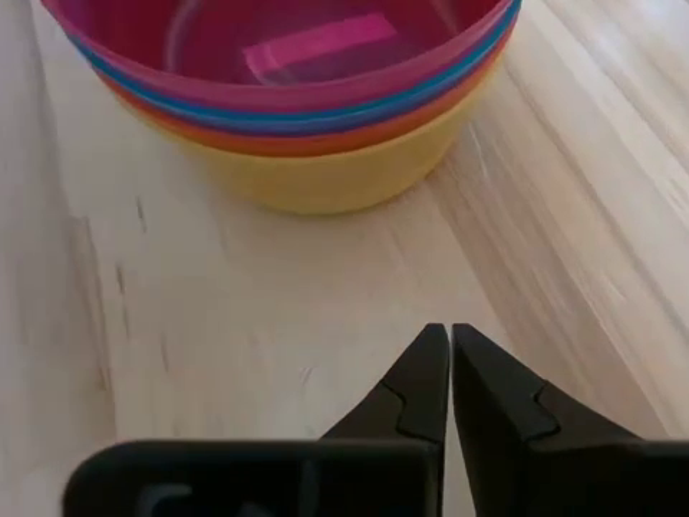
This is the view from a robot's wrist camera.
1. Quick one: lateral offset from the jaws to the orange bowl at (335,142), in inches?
left 1.1
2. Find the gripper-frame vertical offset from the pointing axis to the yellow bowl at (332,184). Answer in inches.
up 1.2
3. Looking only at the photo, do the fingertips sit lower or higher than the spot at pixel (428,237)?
lower
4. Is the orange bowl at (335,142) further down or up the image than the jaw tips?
up
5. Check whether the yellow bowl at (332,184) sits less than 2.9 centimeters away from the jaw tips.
no
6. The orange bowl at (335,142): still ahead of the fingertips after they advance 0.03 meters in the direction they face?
no
